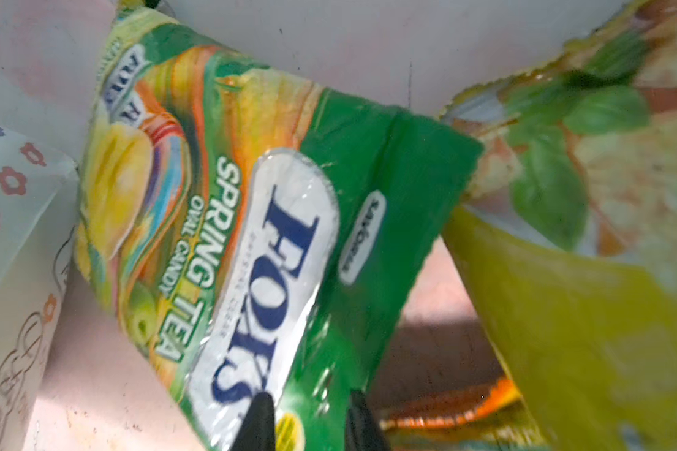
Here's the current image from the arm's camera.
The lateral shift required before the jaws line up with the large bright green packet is 0.8 cm to the left.
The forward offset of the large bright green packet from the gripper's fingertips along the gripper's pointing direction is 4.3 cm.
